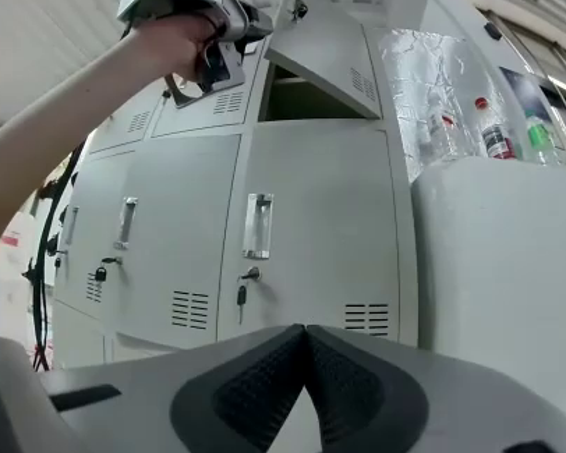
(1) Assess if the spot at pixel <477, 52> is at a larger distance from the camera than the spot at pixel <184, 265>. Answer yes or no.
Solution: Yes
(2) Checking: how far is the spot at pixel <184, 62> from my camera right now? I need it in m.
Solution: 0.172 meters
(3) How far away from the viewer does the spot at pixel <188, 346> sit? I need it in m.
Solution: 0.317 meters
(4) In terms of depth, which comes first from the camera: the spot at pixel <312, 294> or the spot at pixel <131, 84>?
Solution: The spot at pixel <131, 84>
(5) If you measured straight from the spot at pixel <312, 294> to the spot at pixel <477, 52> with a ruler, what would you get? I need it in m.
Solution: 1.012 meters
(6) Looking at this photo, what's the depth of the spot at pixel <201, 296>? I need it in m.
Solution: 0.336 meters
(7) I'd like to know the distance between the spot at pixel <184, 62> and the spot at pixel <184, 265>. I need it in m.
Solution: 0.302 meters
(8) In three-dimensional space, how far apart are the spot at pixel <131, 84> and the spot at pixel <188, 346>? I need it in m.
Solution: 0.366 meters
